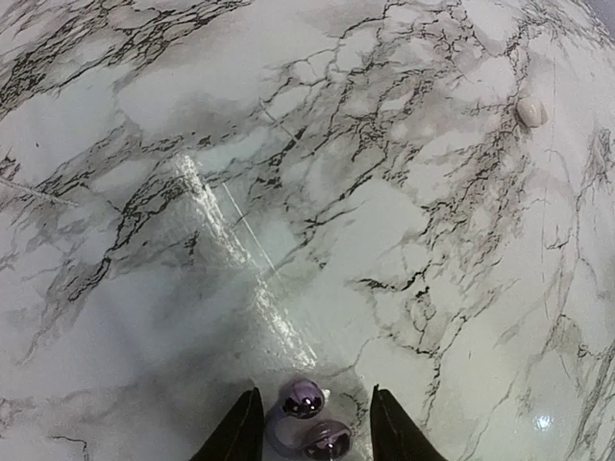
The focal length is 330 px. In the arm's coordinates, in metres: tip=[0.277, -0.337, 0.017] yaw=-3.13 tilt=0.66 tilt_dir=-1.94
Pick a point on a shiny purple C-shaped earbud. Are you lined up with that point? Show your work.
Shiny purple C-shaped earbud: pixel (325, 442)
Going straight down, the gripper lands at: (315, 404)
Offset right in the picture: about 0.002 m
Offset up in the picture: about -0.011 m
Picture right, in the arm's axes = (cos(yaw), sin(yaw)) = (cos(-3.13), sin(-3.13)) = (-1.000, -0.012)
Picture up, in the arm's axes = (-sin(yaw), cos(yaw)) = (0.012, -1.000)
Move = offset right * picture right + offset up * picture up = 0.002 * (-1.000, -0.012) + (-0.011) * (0.012, -1.000) = (-0.002, 0.011) m
New position = tip + move = (0.277, -0.337) + (-0.002, 0.011) = (0.275, -0.326) m
Distance to move = sqrt((-0.002)^2 + 0.011^2) = 0.011 m
Lined up (within 0.02 m)? 0.011 < 0.02, so yes
